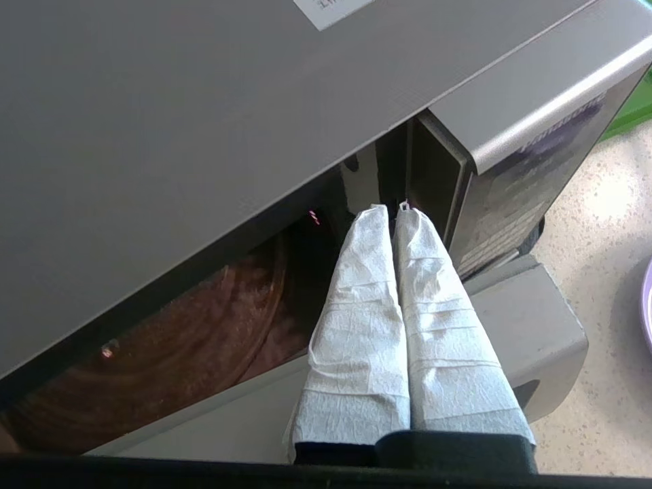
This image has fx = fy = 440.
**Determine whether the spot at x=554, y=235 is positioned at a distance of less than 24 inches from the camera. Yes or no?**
Yes

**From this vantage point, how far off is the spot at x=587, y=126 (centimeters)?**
About 18.6 centimeters

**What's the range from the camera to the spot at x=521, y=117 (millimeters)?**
About 151 millimeters

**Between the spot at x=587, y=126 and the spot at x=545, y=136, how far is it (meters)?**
About 0.037 meters

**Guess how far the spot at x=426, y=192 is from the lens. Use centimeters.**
About 18.6 centimeters

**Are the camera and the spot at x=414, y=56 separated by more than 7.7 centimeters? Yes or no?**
Yes

